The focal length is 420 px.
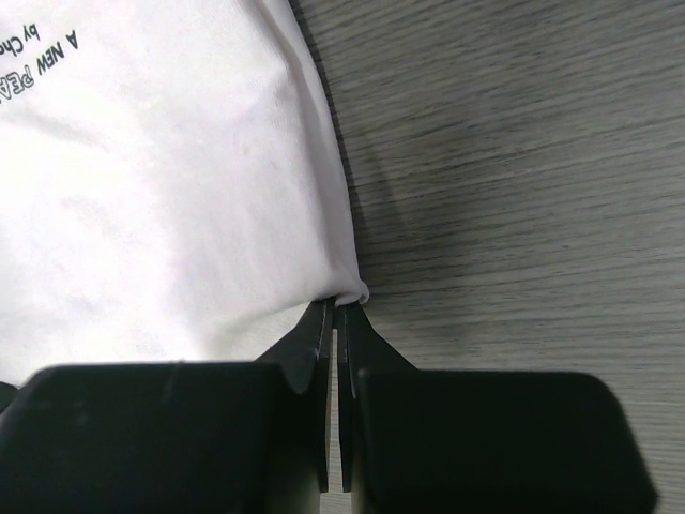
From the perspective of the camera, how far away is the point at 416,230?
5.33 inches

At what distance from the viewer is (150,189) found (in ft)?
0.508

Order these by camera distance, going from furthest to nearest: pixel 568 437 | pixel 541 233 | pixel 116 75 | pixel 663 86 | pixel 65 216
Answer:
pixel 65 216 > pixel 116 75 > pixel 541 233 > pixel 663 86 > pixel 568 437

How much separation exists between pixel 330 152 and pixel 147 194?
0.074m

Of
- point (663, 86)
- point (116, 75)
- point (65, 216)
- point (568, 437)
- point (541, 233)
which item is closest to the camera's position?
point (568, 437)

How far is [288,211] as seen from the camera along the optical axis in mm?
139

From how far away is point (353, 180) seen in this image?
5.41 inches

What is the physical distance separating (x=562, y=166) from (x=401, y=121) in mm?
47

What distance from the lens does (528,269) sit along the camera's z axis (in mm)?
126

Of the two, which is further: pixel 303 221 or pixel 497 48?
pixel 303 221

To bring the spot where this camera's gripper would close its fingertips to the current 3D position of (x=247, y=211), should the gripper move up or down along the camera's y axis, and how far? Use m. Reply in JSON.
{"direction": "up", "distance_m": 0.034}

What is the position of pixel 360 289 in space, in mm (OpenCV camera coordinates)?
(5, 11, 141)

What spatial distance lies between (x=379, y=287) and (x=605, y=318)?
0.229ft

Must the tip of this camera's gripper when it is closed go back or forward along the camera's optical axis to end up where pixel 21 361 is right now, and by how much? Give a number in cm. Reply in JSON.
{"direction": "forward", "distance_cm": 7.2}

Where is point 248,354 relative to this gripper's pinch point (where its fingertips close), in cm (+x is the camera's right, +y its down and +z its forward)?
(-3.5, 2.1, 1.8)

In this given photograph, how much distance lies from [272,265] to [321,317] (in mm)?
40

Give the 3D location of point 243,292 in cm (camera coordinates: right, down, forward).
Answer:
(-3.8, 1.4, 15.7)

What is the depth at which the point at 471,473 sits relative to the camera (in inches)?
1.16

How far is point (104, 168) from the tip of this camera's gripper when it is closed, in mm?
103

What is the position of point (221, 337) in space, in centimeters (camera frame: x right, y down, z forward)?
(-4.9, 3.3, 16.8)

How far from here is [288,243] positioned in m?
0.143

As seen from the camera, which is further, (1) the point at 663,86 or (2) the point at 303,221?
(2) the point at 303,221

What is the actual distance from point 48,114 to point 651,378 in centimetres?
22.3

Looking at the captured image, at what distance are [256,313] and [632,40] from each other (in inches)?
5.46

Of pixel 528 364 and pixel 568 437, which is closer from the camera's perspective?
pixel 568 437

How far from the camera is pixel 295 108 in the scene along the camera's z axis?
127mm

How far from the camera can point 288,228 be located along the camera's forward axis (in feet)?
0.463
